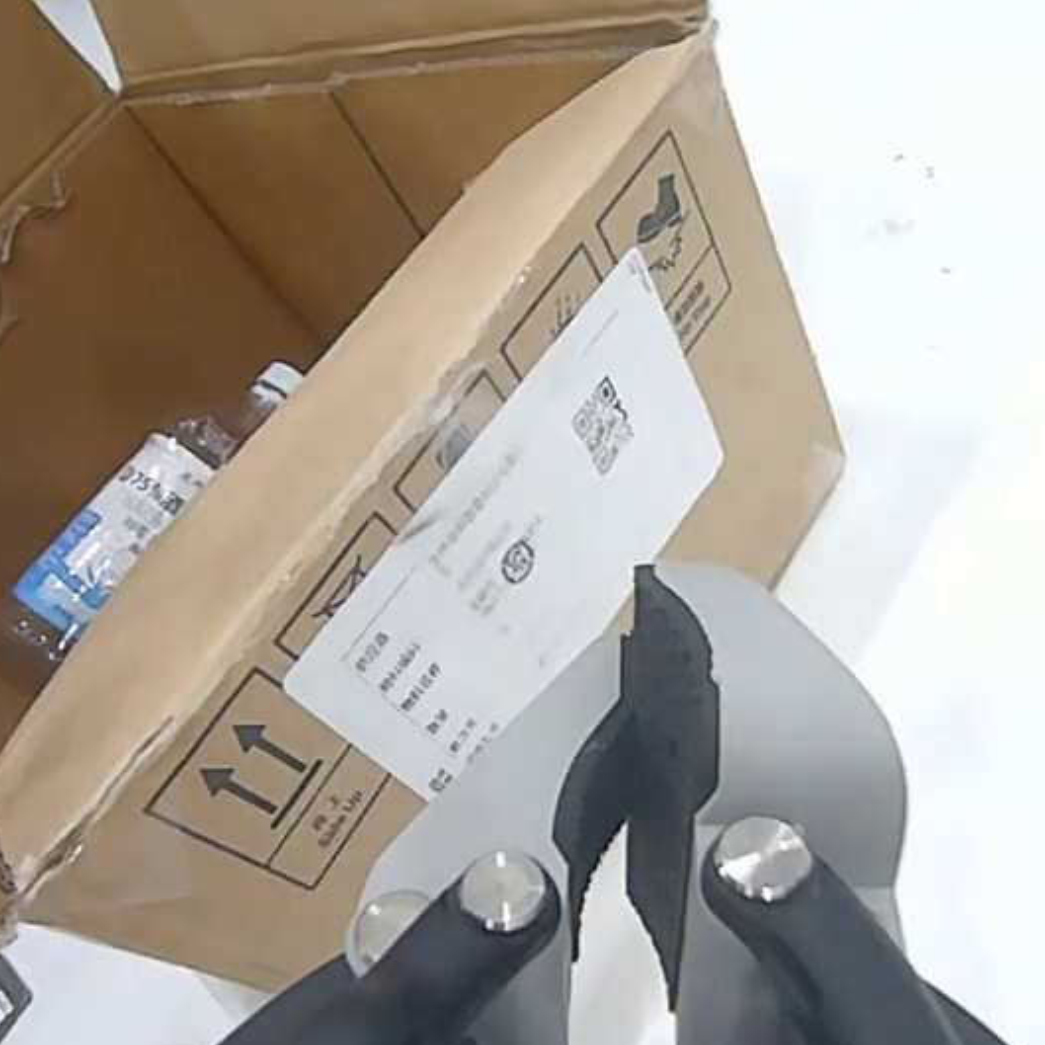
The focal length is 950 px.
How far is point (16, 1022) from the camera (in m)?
1.191
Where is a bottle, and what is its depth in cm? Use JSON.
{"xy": [176, 463], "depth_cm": 40.8}
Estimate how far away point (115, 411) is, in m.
0.399
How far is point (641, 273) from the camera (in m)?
0.228
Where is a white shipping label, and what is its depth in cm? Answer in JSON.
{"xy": [597, 457], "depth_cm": 23.7}
